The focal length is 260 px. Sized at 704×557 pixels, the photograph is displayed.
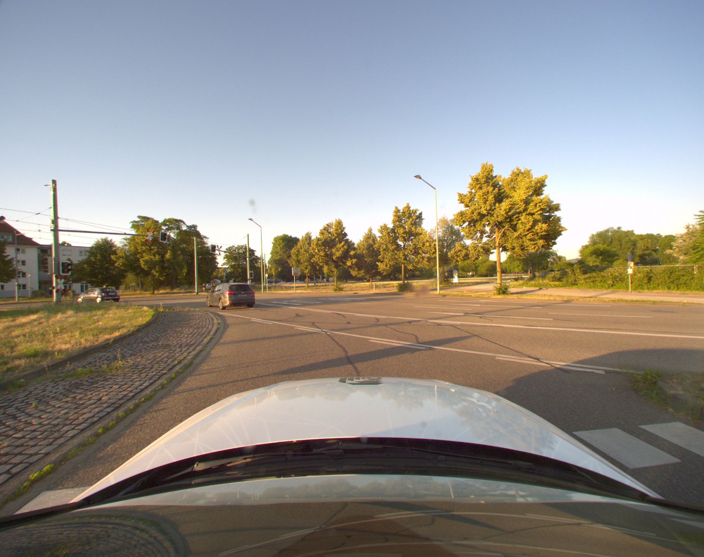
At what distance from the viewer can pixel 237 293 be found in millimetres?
14141

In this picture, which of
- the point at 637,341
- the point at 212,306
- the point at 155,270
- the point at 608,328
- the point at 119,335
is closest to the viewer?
the point at 637,341

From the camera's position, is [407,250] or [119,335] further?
[407,250]

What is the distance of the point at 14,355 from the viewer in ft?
16.2

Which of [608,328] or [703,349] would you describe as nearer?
[703,349]

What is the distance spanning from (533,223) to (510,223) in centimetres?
349

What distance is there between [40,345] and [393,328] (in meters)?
8.03

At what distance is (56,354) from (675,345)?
40.4ft

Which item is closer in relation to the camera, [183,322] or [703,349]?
[703,349]

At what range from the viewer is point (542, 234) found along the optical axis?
19429 mm

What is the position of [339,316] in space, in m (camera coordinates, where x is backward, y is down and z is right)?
(-10.78, 1.61, -0.72)

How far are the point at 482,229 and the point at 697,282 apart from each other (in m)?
14.7

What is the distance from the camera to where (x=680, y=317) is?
30.3 feet

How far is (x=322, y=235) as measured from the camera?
33728 millimetres

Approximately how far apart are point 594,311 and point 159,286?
68724 millimetres

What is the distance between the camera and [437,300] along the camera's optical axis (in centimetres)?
1804

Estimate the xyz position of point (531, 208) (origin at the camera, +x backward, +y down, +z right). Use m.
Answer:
(-17.21, -4.43, 11.39)

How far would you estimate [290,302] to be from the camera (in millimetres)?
18410

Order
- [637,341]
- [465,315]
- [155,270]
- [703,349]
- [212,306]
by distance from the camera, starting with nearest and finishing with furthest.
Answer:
[703,349], [637,341], [465,315], [212,306], [155,270]

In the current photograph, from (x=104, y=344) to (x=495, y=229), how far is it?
24528 mm

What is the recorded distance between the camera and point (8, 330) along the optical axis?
25.9ft

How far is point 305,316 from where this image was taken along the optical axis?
1100 centimetres

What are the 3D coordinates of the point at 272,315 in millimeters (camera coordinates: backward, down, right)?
(-11449, 1658, -3672)
